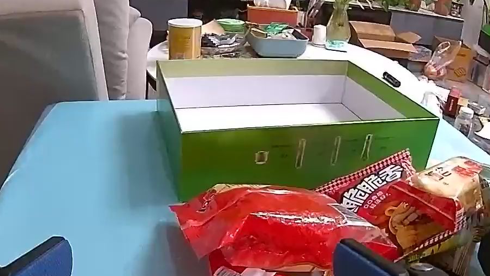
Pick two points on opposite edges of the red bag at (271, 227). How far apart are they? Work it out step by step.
Actual span ≈ 13.2 cm
Edges: (179, 225), (380, 231)
Span in the image = √((380 − 179)² + (231 − 225)²) = 201 px
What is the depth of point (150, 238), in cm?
32.5
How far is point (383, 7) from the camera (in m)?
2.463
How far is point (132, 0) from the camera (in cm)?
233.1
